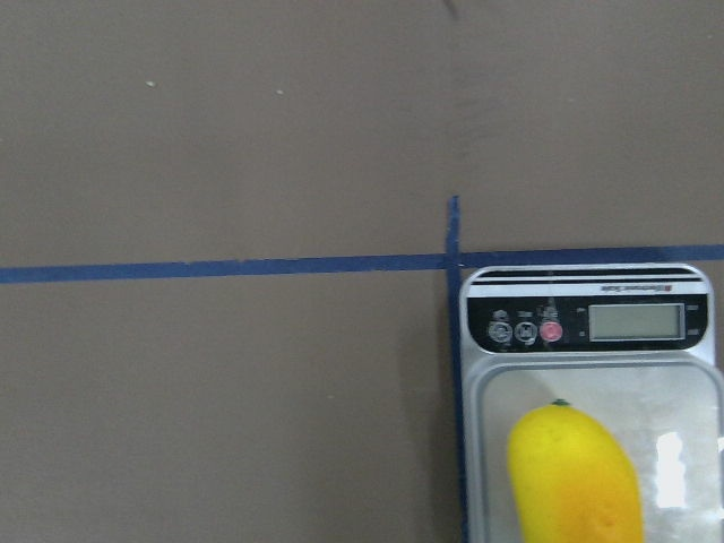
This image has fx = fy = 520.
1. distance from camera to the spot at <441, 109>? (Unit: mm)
324mm
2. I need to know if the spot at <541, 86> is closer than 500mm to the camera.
Yes
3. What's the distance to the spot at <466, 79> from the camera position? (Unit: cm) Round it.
32cm
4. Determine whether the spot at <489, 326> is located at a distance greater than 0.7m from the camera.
No
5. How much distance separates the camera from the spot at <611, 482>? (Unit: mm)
259mm
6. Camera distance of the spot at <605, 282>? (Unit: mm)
305mm
